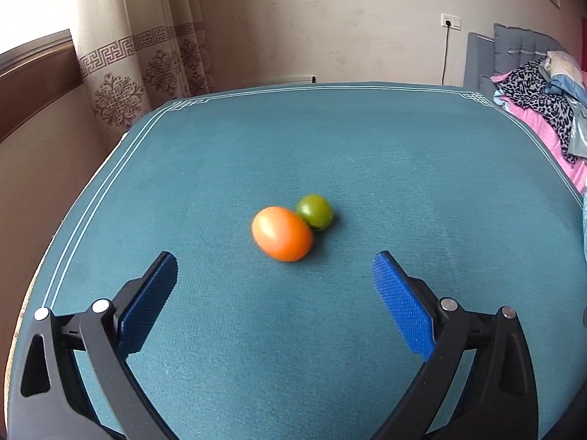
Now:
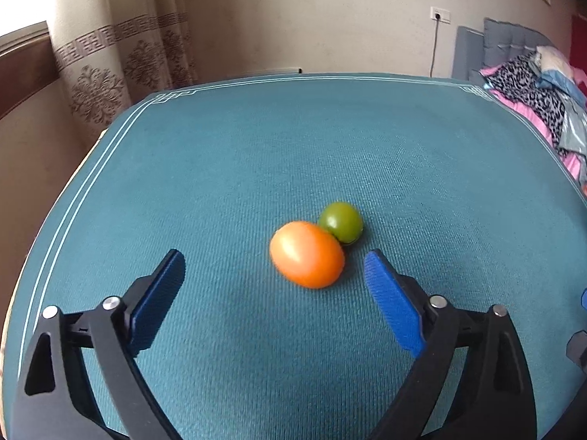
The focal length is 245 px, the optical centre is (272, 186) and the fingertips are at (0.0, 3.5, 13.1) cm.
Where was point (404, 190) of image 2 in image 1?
[381, 188]
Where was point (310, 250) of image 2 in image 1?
[282, 228]
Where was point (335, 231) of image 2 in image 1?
[307, 217]
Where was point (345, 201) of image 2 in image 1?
[324, 194]
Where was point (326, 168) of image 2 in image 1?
[313, 168]
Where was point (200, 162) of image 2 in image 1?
[206, 162]
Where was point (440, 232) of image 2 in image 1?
[410, 225]
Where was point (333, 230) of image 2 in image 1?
[306, 216]
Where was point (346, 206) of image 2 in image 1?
[319, 197]
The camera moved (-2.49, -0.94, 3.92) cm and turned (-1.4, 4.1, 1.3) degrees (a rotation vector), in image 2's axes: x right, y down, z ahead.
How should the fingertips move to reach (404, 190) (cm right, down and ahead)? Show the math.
Same point in image 1: (381, 188)
Lens distortion: too large to triangulate
Depth ≈ 19.2 cm
Right of the camera ≈ 11.5 cm
Down from the camera ≈ 0.3 cm
Offset = (right, down, depth) - fingertips = (11.5, 0.3, 19.2) - (0.0, 3.5, 13.1) = (11.5, -3.2, 6.1) cm
Between the fingers? no
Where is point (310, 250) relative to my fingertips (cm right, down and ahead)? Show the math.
Same point in image 1: (282, 228)
Lens distortion: small
Without the rotation = (282, 228) rotated by (1.4, -4.1, -1.3) degrees = (265, 222)
Disparity in x = 265 - 310 = -45 px
Pixels from centre = 265 - 272 = -7 px
Depth = (focal length * move right - pixels from centre * move ahead) / disparity = (245 * (-2.49) - (-7) * 3.92) / (-45) = (-610.05 - (-27.44)) / (-45) = -582.61 / (-45) = 12.9 cm
Right of the camera ≈ 2.1 cm
Down from the camera ≈ 3.6 cm
Offset = (right, down, depth) - fingertips = (2.1, 3.6, 12.9) - (0.0, 3.5, 13.1) = (2.1, 0.1, -0.2) cm
Between the fingers? maybe
